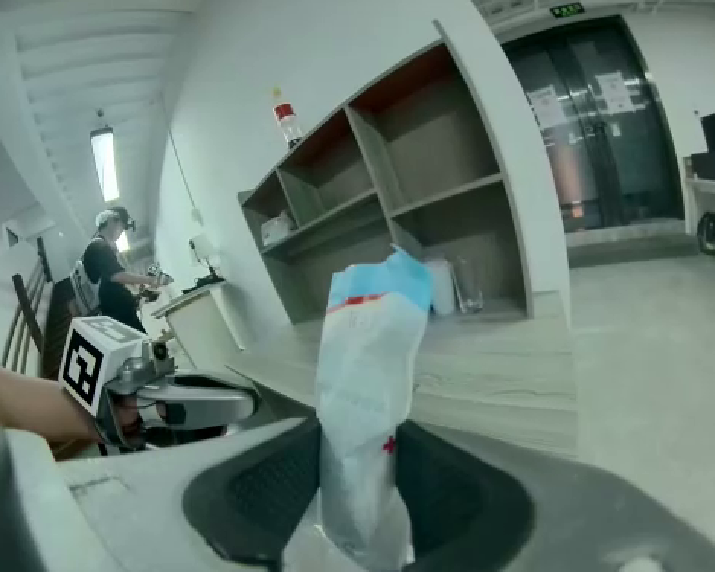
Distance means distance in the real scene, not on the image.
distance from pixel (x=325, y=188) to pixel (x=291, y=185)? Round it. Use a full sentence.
In the real scene, pixel (x=325, y=188) and pixel (x=291, y=185) are separated by 11 centimetres, point to point.

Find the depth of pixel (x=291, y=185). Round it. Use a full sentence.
From the lens, pixel (x=291, y=185) is about 70 centimetres away.

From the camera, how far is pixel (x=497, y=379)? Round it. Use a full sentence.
In camera coordinates, pixel (x=497, y=379) has a depth of 29 centimetres.

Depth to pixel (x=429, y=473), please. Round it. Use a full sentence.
The distance from the camera to pixel (x=429, y=473) is 6 centimetres.

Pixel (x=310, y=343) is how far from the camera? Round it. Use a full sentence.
Pixel (x=310, y=343) sits 69 centimetres from the camera.

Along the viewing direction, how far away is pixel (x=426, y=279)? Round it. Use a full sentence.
Seen from the camera, pixel (x=426, y=279) lies at a depth of 10 centimetres.

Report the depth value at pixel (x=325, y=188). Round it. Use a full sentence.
Pixel (x=325, y=188) is at a depth of 74 centimetres.

